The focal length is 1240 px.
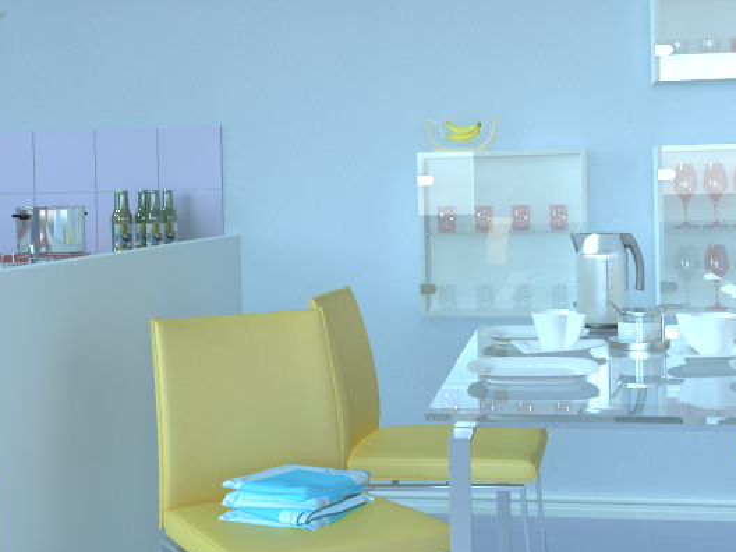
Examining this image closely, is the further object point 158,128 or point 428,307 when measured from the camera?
point 158,128

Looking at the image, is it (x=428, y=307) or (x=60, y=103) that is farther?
(x=60, y=103)

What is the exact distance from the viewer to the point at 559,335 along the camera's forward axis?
7.98 feet

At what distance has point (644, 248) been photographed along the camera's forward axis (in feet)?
11.3

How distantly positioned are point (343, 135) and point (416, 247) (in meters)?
0.38

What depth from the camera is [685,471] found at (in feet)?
11.4

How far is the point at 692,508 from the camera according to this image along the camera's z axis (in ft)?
11.4

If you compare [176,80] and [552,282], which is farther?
[176,80]

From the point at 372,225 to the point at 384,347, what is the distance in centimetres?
35

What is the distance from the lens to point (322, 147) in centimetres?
356

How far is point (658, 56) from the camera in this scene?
10.6 feet

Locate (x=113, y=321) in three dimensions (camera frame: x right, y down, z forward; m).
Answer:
(-0.54, 0.10, 2.60)

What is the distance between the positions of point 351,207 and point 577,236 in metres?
0.89

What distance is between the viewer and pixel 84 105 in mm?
3662

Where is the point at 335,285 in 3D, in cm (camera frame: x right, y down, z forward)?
(-10, 3, 358)

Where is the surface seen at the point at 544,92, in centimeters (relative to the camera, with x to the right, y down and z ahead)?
(49, -51, 345)

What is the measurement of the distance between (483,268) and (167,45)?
115cm

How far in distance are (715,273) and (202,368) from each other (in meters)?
1.58

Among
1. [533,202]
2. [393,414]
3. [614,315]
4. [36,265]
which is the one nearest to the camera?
[36,265]

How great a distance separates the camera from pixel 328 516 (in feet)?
6.76

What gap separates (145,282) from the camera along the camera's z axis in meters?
2.80

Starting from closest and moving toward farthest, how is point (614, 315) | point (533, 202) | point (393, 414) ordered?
point (614, 315), point (533, 202), point (393, 414)

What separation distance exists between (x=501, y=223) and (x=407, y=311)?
1.34 feet
